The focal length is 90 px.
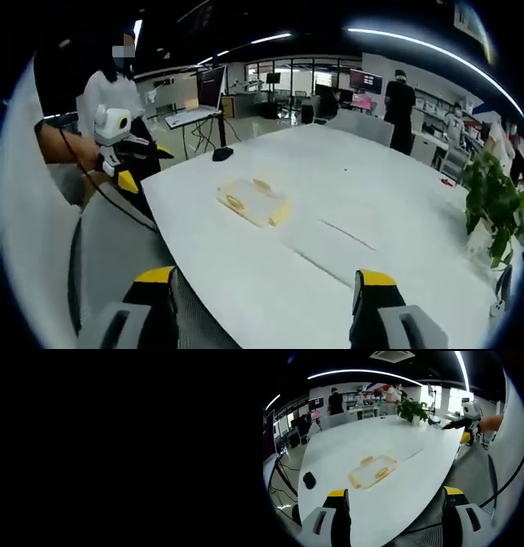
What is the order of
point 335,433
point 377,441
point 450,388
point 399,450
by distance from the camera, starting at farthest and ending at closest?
point 450,388, point 335,433, point 377,441, point 399,450

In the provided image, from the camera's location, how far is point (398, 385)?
5.180ft

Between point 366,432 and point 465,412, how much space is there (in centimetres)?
68.5

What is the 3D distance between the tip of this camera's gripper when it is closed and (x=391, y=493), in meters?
0.151

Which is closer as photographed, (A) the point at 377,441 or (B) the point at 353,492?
(B) the point at 353,492

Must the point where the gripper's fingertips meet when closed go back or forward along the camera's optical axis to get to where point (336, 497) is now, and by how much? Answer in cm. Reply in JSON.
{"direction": "back", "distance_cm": 5.6}

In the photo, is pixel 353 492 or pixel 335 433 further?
pixel 335 433

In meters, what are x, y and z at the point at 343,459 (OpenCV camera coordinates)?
(-0.261, 0.051, 0.372)

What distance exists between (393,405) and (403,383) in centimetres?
565.4

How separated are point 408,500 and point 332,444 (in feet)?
1.894

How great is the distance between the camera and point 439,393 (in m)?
4.459

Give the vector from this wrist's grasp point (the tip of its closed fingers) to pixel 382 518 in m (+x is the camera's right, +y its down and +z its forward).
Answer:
(-0.034, 0.134, 0.047)

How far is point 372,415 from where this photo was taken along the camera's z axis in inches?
113.19

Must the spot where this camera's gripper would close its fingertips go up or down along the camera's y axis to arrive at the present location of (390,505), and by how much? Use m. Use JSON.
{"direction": "down", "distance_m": 0.111}

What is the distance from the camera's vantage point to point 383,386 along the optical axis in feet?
15.571

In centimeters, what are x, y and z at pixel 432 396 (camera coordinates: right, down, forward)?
(106.6, -151.9, 199.6)

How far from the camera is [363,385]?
3976 millimetres

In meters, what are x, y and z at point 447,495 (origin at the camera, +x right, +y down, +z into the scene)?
(0.059, 0.053, 0.075)

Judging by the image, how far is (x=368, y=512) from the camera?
18.5cm

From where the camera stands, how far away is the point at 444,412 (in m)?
4.749

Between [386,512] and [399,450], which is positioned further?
[399,450]

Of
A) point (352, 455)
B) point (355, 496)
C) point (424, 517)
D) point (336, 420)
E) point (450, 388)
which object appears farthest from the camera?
point (450, 388)

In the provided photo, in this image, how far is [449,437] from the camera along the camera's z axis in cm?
68.6

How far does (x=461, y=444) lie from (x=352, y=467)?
1.428ft

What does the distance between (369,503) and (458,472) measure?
1.261 feet

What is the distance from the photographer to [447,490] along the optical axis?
8.5cm

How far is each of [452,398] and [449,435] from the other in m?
5.526
